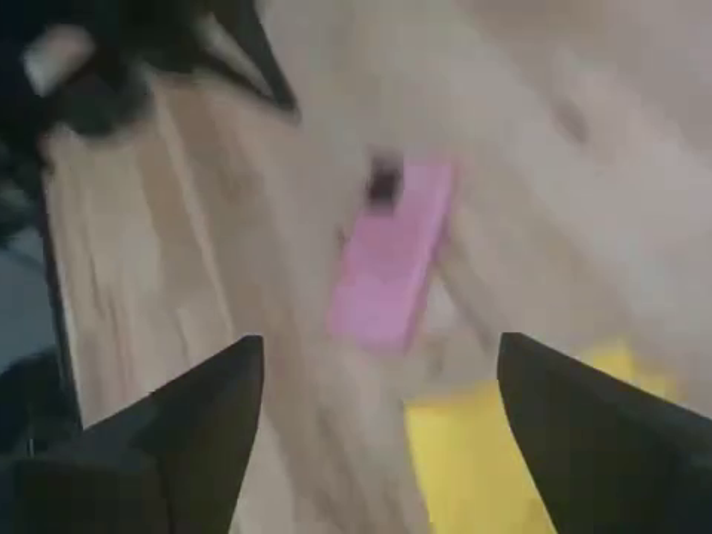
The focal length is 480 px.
Q: Based on this photo, what's the distance between the pink case at [396, 235] and the yellow fabric at [475, 482]?
a: 0.085 metres b: 0.181 metres
A: b
Q: Tell which is farther away: the pink case or the yellow fabric.
a: the pink case b: the yellow fabric
A: a
Q: What's the end-to-end length of the pink case?
a: 0.092 metres b: 0.239 metres c: 0.384 metres d: 0.148 metres
A: d
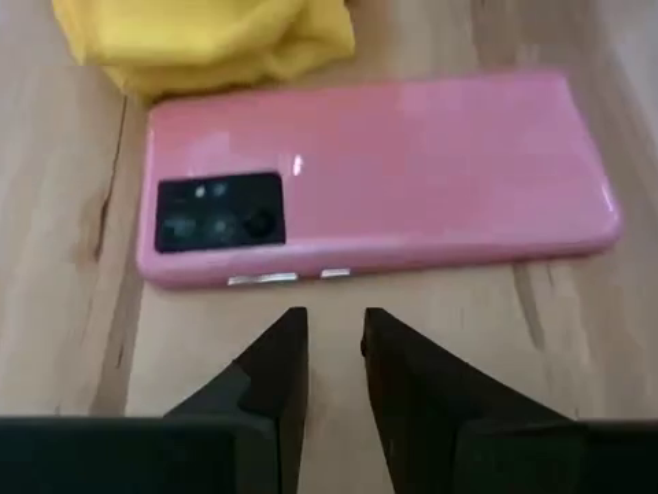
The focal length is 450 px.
Q: Based on this photo, what's the distance between the phone at [332, 183] and the yellow fabric at [177, 47]?
a: 0.108 metres b: 0.069 metres
A: b
Q: What's the end-to-end length of the phone at [332, 183]?
a: 0.053 metres b: 0.153 metres c: 0.090 metres d: 0.261 metres
A: b
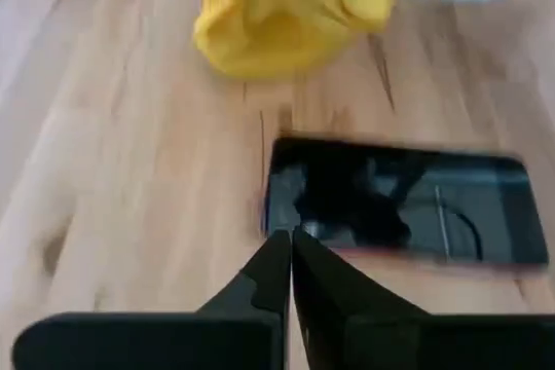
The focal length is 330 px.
Q: What's the end-to-end length of the dark phone at [438, 205]?
a: 0.159 metres b: 0.076 metres
A: a
